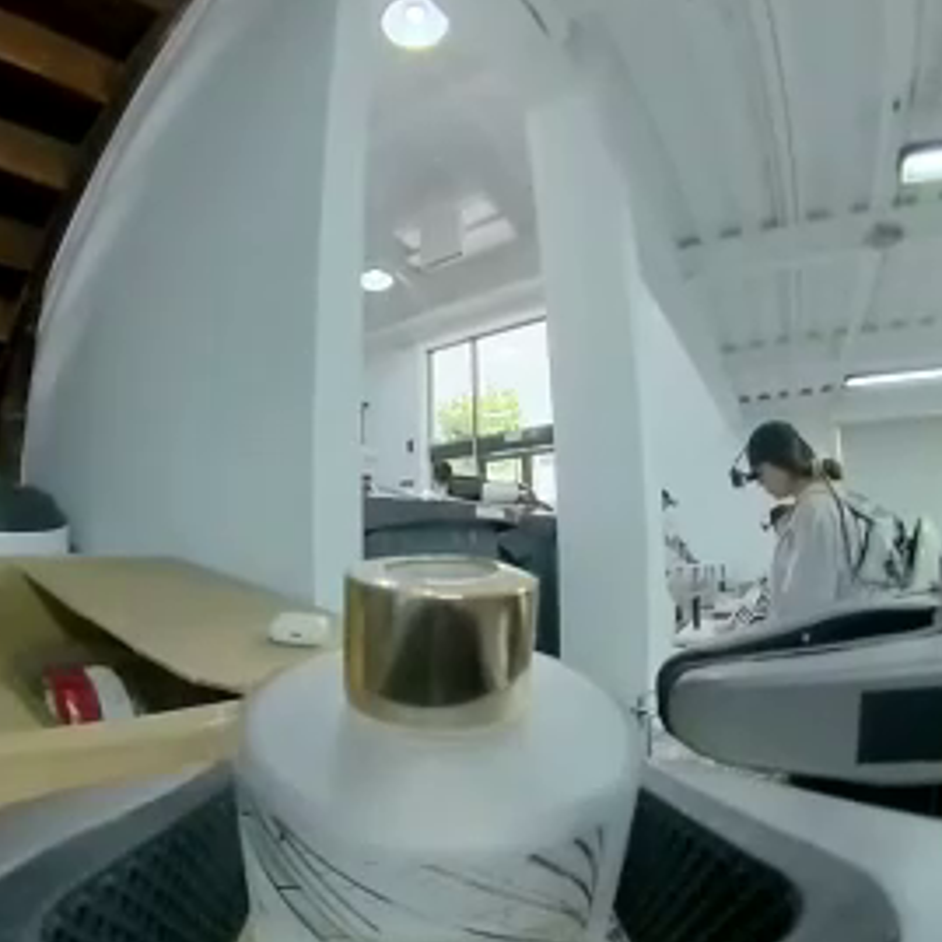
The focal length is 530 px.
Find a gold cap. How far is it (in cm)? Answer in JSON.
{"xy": [432, 632], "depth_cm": 8.6}
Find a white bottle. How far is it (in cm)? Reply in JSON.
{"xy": [432, 786], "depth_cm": 8.2}
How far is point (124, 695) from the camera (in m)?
0.57
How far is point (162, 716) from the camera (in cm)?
28.6
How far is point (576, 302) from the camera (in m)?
1.36
